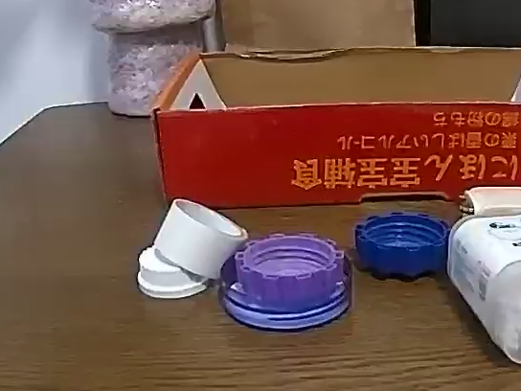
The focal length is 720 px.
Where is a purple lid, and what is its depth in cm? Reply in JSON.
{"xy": [284, 270], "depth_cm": 34.7}
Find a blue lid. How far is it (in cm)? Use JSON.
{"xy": [396, 244], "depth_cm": 37.1}
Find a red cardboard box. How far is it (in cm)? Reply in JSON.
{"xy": [349, 124], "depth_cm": 44.8}
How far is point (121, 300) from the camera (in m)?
0.37
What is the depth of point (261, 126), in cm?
44.9
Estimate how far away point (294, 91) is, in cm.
66.3
